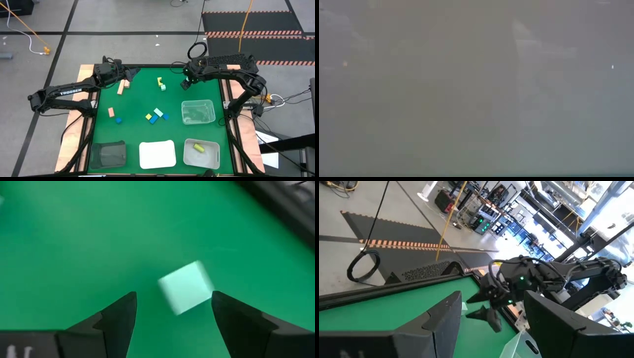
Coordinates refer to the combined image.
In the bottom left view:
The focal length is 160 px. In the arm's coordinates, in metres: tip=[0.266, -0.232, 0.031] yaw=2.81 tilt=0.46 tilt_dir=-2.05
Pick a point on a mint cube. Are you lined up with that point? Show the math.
Mint cube: at (186, 287)
Where the gripper would land: (172, 296)
Gap right in the picture ≈ 0.010 m
Gap up in the picture ≈ 0.007 m
Picture right, in the arm's axes = (cos(yaw), sin(yaw)) = (cos(2.81), sin(2.81)) = (-0.946, 0.326)
Picture up, in the arm's axes = (-sin(yaw), cos(yaw)) = (-0.326, -0.946)
Move = gap right × picture right + gap up × picture up = 0.010 × (-0.946, 0.326) + 0.007 × (-0.326, -0.946) = (-0.012, -0.003) m
New position = tip + move = (0.266, -0.232) + (-0.012, -0.003) = (0.254, -0.235) m
Distance to move = √((-0.012)² + (-0.003)²) = 0.012 m
Lined up (within 0.02 m)? 0.012 < 0.02, so yes
